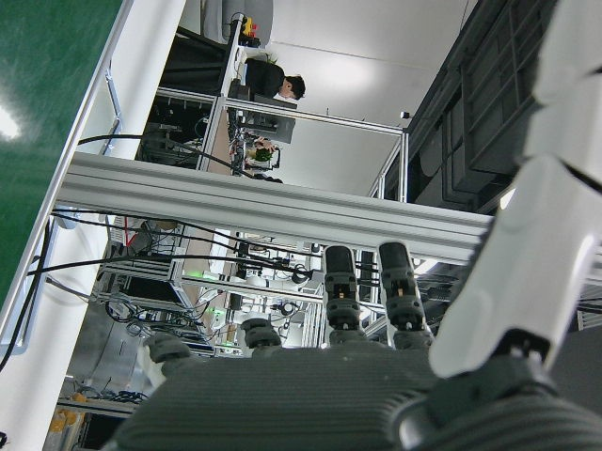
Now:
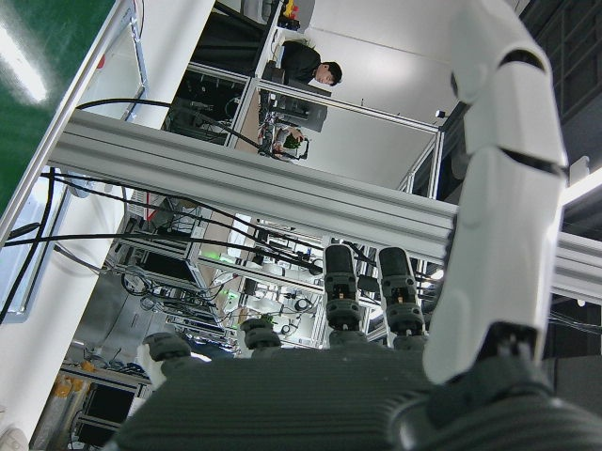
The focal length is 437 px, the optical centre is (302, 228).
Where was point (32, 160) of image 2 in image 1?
[44, 200]
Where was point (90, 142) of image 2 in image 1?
[83, 178]
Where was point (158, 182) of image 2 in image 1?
[148, 209]
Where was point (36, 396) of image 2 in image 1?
[38, 426]
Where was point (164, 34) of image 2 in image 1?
[132, 66]
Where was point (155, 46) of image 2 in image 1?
[125, 76]
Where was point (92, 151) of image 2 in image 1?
[86, 186]
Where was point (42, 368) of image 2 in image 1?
[42, 398]
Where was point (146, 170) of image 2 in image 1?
[136, 199]
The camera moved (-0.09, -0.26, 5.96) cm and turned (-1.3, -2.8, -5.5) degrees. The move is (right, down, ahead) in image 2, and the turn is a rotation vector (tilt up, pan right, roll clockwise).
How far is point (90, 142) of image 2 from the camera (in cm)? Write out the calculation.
Match in image 1: (83, 178)
Lens distortion: small
Corrected for the turn = (83, 178) rotated by (1.3, 2.8, 5.5) degrees = (114, 150)
Disparity in x = 114 - 90 = 24 px
Pixels from centre = 114 - 302 = -188 px
Depth = (focal length × move right - pixels from centre × move ahead) / disparity = (437 × (-0.09) - (-188) × 5.96) / 24 = (-39.33 - (-1120.48)) / 24 = 1081.15 / 24 = 45.0 cm
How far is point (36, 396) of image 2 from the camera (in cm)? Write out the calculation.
Match in image 1: (38, 426)
Lens distortion: small
Corrected for the turn = (38, 426) rotated by (1.3, 2.8, 5.5) degrees = (52, 385)
Disparity in x = 52 - 36 = 16 px
Pixels from centre = 52 - 302 = -250 px
Depth = (focal length × move right - pixels from centre × move ahead) / disparity = (437 × (-0.09) - (-250) × 5.96) / 16 = (-39.33 - (-1490)) / 16 = 1450.67 / 16 = 90.7 cm
